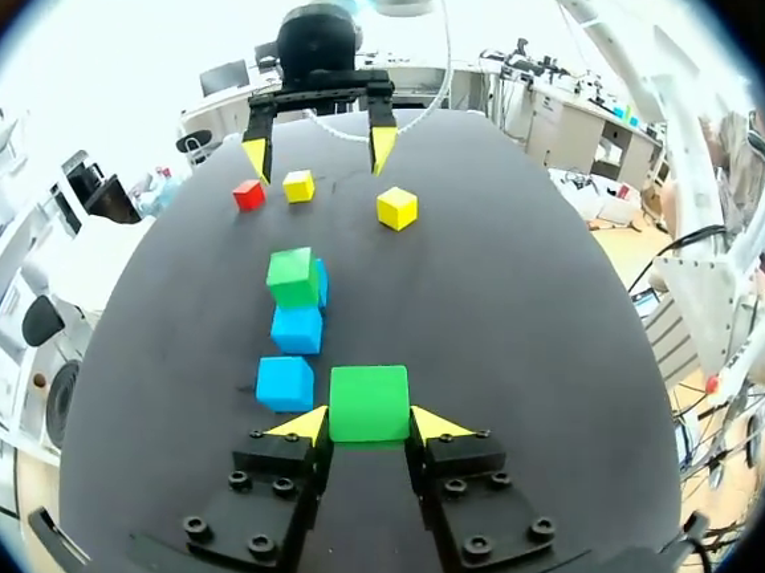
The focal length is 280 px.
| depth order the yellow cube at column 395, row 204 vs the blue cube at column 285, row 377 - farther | The yellow cube. |
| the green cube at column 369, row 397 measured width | 3 centimetres. |
